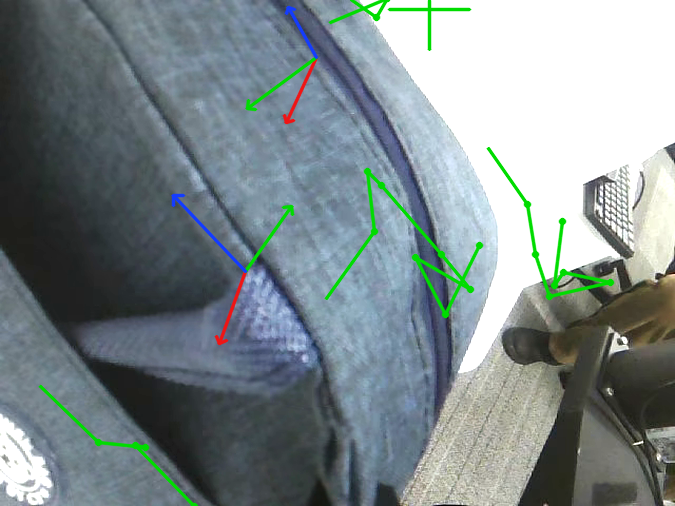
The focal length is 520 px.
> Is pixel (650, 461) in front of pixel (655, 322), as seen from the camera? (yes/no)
yes
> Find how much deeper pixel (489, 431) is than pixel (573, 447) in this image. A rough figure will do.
approx. 1.0 metres
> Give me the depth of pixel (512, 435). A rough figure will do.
approx. 1.4 metres
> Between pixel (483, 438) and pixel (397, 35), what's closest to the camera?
pixel (397, 35)
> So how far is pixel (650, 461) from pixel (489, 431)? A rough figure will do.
approx. 1.1 metres
